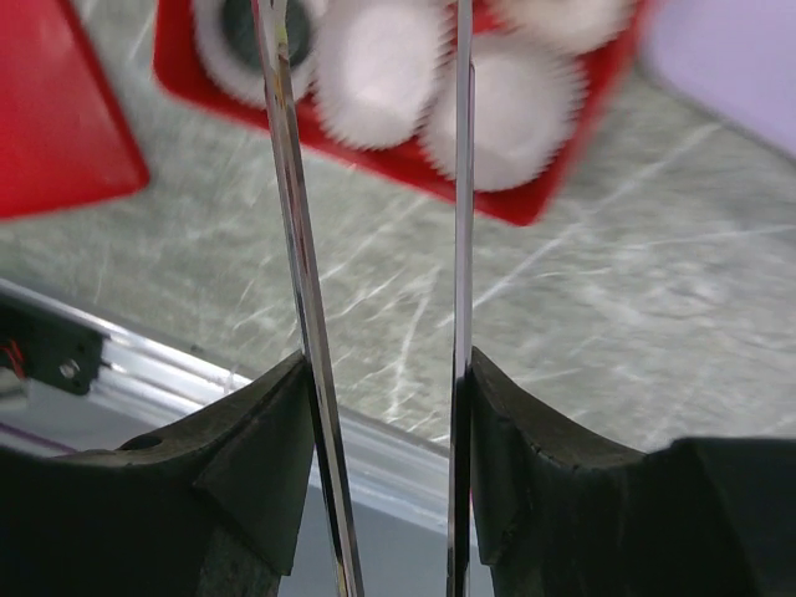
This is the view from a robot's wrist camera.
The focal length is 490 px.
<question>Still short of the lilac tray located at (725, 52) after the jaws advance 400 millimeters straight ahead? Return a boolean.</question>
<answer>False</answer>
<question>Must the end effector translate rightward to align with the lilac tray located at (725, 52)? Return a boolean.</question>
<answer>True</answer>
